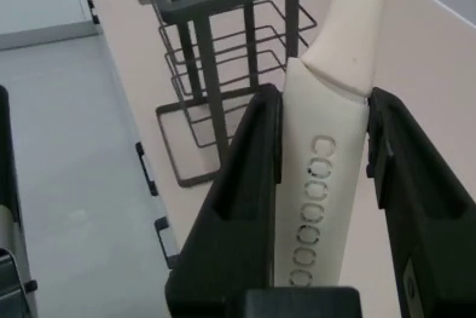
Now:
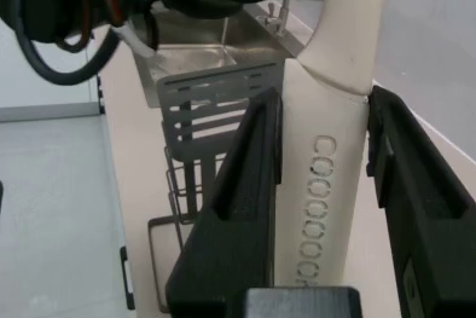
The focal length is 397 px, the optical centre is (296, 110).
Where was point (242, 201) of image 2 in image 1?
on the gripper
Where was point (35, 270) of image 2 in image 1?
[62, 184]
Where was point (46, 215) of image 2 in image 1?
[62, 135]
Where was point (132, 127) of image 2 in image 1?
[126, 24]
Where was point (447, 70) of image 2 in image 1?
out of view
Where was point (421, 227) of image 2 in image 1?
on the gripper
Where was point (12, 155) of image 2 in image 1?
[17, 81]
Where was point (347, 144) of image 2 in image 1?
moved
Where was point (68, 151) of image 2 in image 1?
[71, 73]
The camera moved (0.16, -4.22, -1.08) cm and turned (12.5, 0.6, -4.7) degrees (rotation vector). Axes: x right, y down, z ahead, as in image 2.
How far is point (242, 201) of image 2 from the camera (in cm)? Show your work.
Same point in image 1: it moves with the camera, so can't triangulate
Depth by eye ≈ 8.3 cm
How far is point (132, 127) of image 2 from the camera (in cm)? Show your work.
Same point in image 1: (126, 24)
Lens distortion: small
Without the rotation = (126, 24) rotated by (-12.5, -0.6, 4.7) degrees = (130, 98)
Disparity in y = 98 − 127 = -29 px
Pixels from centre = 98 − 110 = -12 px
Depth = (focal length × move down − pixels from centre × move ahead) / disparity = (397 × (-4.22) − (-12) × (-1.08)) / (-29) = (-1675.34 − 12.96) / (-29) = -1688.3 / (-29) = 58.2 cm
